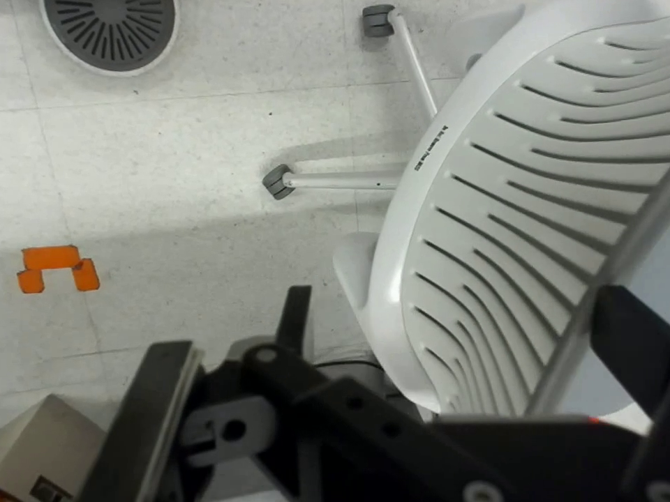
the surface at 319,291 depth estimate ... 1.20 m
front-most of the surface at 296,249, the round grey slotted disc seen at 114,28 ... the round grey slotted disc seen at 114,28
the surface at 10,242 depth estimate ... 1.09 m
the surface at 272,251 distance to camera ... 1.16 m
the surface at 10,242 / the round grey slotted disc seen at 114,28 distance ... 0.49 m
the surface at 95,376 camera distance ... 1.20 m
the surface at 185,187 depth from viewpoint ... 1.10 m
